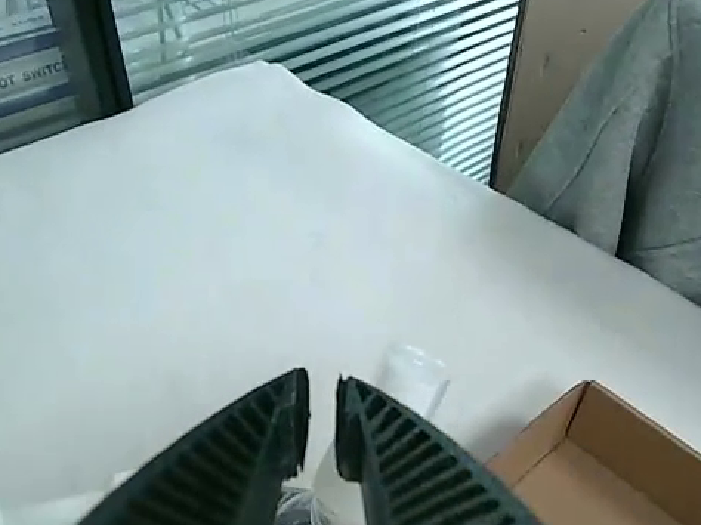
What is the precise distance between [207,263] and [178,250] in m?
0.03

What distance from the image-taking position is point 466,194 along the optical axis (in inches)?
25.80

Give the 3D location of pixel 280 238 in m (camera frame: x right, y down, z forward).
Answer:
(-0.062, -0.021, 0.589)

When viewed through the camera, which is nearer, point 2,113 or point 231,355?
point 231,355

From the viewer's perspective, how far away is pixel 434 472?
0.10 m

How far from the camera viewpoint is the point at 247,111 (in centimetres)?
76.0

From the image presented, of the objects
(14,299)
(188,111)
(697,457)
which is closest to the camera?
(697,457)

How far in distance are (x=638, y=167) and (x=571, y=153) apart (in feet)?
0.20

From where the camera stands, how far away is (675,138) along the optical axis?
527 mm

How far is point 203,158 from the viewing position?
2.237 ft

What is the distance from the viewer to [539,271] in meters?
0.57

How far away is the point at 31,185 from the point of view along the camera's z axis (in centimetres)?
64.3

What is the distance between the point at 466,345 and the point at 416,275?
82 mm

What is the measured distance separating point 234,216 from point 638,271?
366 mm

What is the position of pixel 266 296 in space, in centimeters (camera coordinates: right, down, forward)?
(-6.8, 2.8, 54.0)

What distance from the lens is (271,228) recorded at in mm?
599

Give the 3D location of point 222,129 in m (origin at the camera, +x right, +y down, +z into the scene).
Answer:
(-0.139, -0.144, 0.731)

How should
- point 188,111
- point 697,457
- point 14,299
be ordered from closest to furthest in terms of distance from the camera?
1. point 697,457
2. point 14,299
3. point 188,111

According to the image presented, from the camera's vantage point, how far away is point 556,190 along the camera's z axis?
64.6 centimetres

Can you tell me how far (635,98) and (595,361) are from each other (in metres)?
0.21

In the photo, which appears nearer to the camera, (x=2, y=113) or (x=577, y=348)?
(x=577, y=348)

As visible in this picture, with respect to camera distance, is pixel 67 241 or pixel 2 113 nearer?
pixel 67 241

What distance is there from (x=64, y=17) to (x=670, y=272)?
0.73 metres
